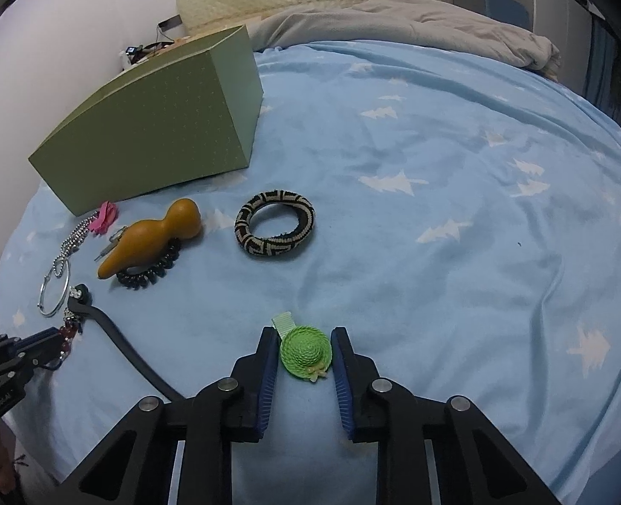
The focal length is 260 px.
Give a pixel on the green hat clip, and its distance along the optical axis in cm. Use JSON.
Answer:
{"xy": [305, 352], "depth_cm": 10.8}

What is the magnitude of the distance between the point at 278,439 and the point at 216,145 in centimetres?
20.2

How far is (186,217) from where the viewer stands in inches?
6.08

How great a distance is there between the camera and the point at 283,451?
3.42 inches

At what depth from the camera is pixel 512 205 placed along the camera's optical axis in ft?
0.49

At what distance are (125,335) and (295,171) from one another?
0.17 metres

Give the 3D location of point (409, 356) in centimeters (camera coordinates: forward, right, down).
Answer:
(10.5, 4.5, 4.6)

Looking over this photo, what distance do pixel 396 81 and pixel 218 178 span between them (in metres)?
0.28

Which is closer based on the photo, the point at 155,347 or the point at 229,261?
the point at 155,347

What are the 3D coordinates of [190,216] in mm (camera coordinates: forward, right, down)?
(155, -77, -24)

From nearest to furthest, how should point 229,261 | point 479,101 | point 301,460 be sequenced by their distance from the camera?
1. point 301,460
2. point 229,261
3. point 479,101

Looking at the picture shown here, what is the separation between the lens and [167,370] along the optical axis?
114 millimetres

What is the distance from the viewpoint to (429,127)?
0.716ft

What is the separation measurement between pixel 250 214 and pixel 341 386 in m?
0.11

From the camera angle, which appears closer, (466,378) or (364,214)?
(466,378)

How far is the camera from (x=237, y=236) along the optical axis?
0.15 meters

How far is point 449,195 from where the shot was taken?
0.16 meters

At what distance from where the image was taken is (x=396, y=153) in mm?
196
